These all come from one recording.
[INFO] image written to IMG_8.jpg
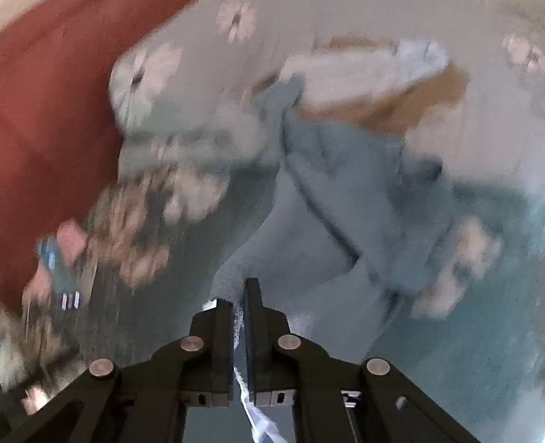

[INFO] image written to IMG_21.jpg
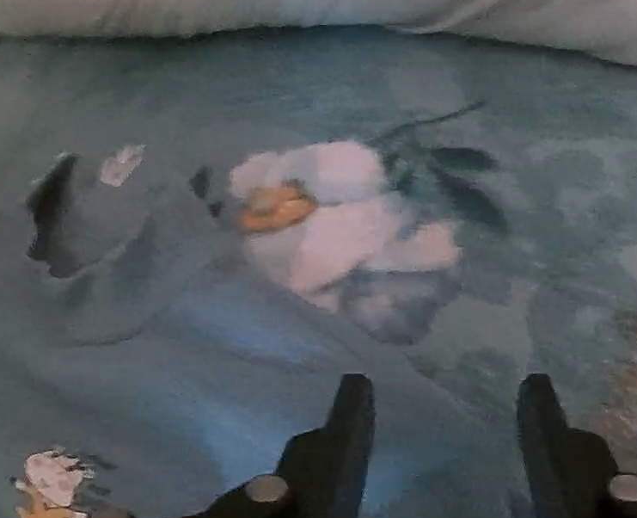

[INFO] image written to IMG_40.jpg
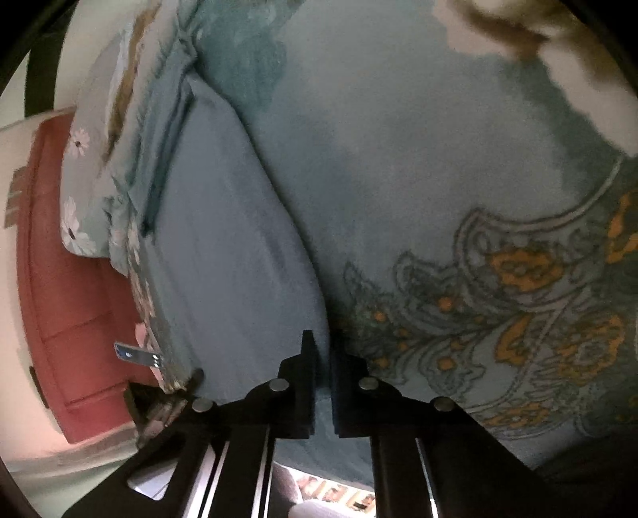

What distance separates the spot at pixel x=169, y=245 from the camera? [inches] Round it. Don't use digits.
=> Eleven inches.
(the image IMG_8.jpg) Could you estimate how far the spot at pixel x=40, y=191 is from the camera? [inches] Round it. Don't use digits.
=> Twenty-four inches.
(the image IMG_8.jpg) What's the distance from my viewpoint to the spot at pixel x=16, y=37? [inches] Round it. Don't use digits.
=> Seventeen inches.
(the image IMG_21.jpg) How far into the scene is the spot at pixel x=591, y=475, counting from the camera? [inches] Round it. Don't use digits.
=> Three inches.
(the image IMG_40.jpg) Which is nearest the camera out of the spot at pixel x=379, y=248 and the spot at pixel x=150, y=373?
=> The spot at pixel x=379, y=248.
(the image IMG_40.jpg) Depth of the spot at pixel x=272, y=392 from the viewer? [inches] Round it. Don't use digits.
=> Three inches.
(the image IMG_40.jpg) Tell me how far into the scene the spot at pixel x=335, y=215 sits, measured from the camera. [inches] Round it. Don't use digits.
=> Four inches.
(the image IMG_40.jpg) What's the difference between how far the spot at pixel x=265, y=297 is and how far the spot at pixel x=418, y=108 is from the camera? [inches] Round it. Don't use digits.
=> Three inches.
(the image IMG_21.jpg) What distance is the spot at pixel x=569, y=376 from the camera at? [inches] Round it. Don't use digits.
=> Five inches.
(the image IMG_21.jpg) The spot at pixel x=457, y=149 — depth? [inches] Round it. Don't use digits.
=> Seven inches.
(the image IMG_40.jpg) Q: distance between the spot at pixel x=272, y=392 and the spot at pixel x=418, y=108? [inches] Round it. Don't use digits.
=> Four inches.
